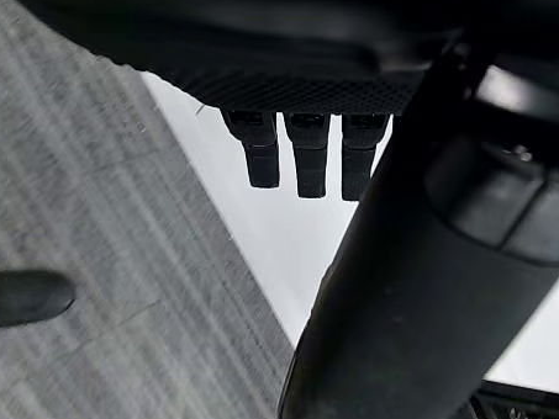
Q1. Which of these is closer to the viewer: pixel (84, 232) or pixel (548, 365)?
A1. Pixel (548, 365).

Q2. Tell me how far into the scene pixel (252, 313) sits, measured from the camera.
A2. Around 0.660 meters.

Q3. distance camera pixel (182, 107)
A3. Around 0.601 meters.

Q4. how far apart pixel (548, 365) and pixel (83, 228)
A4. Around 0.591 meters.

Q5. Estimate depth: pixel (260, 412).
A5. Around 0.636 meters.

